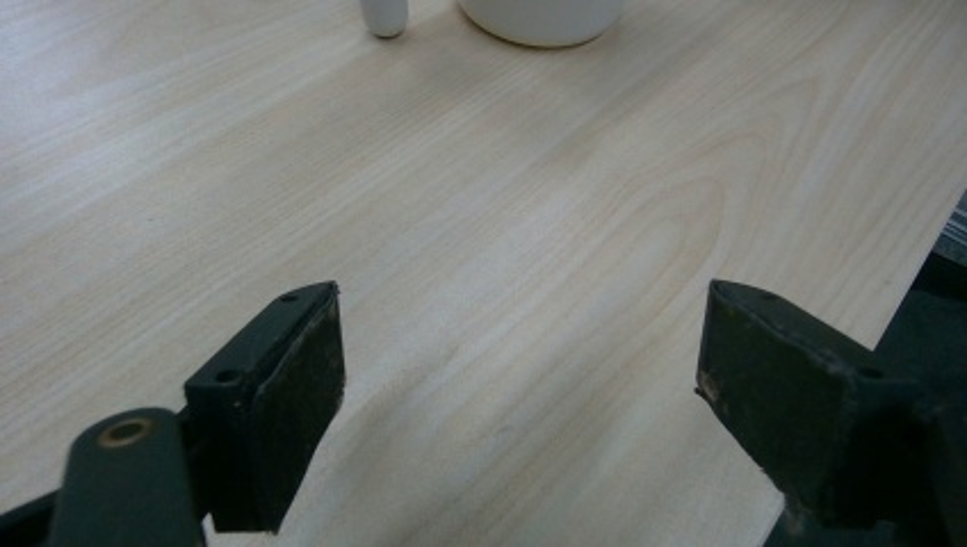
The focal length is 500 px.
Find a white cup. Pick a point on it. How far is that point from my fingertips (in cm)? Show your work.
Where the fingertips would meet: pixel (525, 306), depth ≈ 11.4 cm
White cup: pixel (546, 23), depth ≈ 18.4 cm
Forward = object depth − fingertip depth = 18.4 − 11.4 = 7.0 cm
Right of the fingertips ≈ 1.4 cm
Down from the fingertips ≈ -10.1 cm
Distance = √(forward² + right² + down²) = √(7.0² + 1.4² + (-10.1)²) = 12.4 cm
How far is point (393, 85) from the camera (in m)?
0.181
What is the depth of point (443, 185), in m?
0.158
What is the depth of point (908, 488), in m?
0.064
